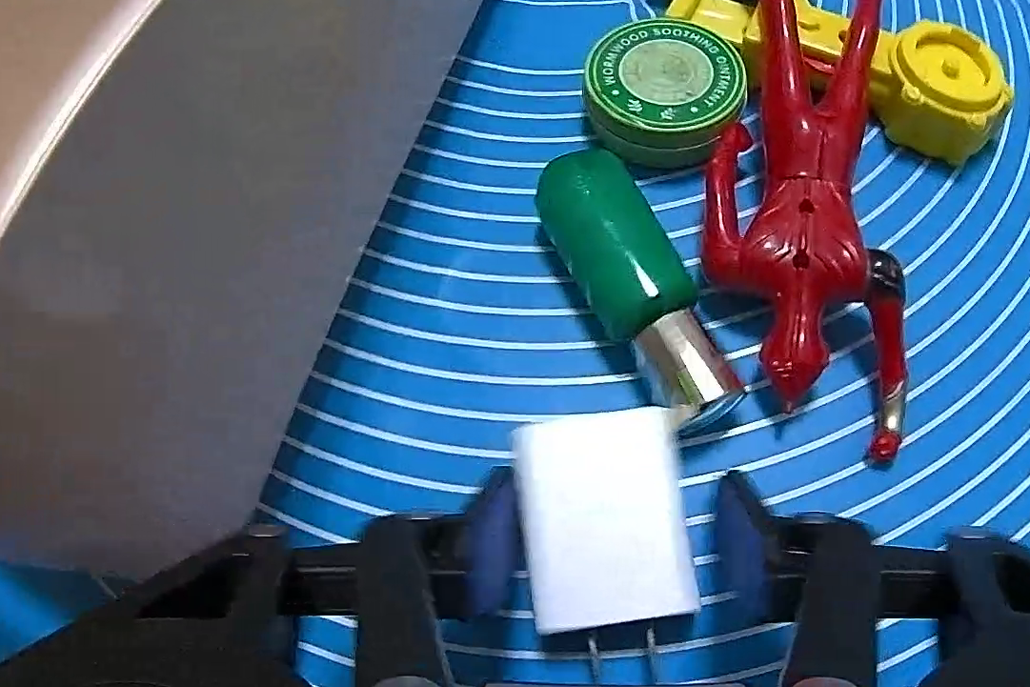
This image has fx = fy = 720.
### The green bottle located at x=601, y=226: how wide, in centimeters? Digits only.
2.4

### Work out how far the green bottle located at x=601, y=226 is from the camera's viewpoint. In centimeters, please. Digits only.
17.8

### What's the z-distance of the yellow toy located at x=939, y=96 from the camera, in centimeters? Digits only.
19.6

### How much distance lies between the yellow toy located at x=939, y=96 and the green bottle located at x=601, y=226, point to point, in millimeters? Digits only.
114

